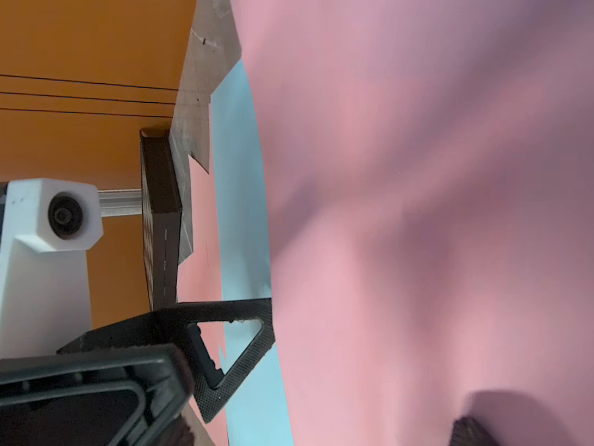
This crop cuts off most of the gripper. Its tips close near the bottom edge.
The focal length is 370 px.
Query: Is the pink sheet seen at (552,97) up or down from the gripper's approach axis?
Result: Up.
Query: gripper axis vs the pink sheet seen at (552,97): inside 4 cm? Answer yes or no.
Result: No.
